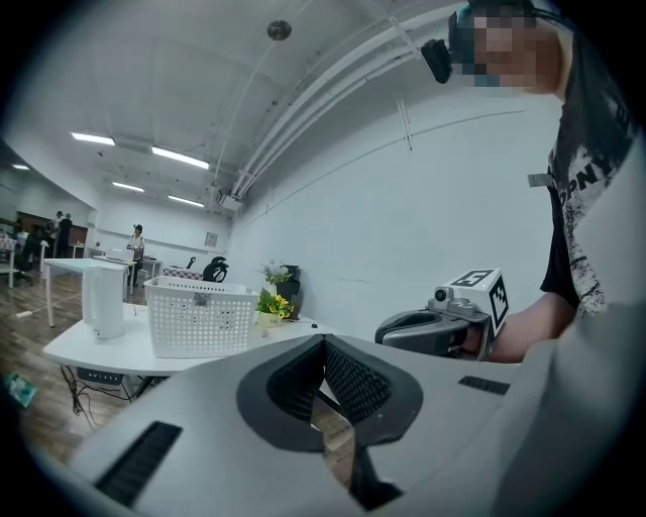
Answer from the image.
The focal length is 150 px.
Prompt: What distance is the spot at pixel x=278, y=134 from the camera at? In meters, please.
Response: 1.847 m

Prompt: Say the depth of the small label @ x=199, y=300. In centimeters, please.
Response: 35.2 cm

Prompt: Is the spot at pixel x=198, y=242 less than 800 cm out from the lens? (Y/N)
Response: Y

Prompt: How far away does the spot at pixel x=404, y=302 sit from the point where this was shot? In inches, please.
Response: 31.5 in

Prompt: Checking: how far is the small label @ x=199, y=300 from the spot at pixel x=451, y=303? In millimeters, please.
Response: 551 mm

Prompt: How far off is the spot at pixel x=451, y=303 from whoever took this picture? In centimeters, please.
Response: 15.9 cm

